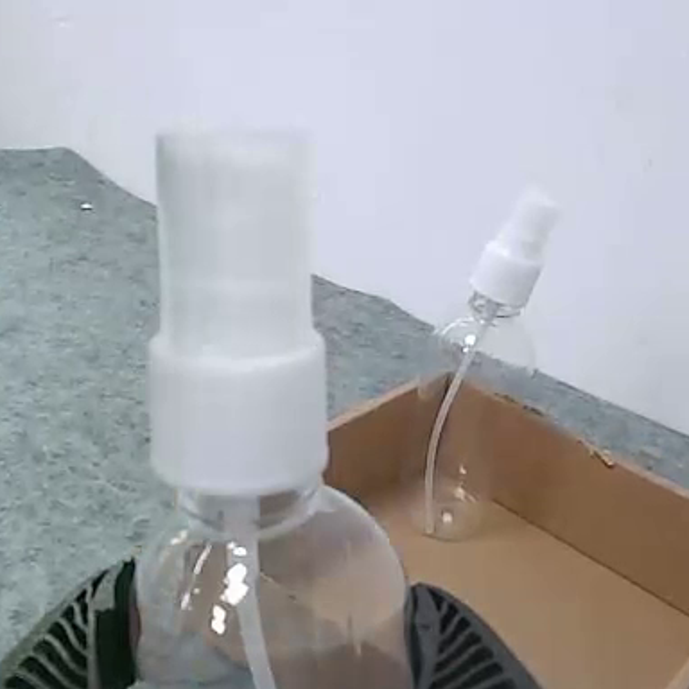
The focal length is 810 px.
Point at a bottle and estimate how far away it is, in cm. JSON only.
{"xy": [481, 348], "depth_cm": 32.9}
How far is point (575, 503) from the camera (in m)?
0.339
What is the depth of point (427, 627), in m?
0.111
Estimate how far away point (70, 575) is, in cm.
28.7
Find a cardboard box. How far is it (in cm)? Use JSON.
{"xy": [609, 575], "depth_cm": 33.0}
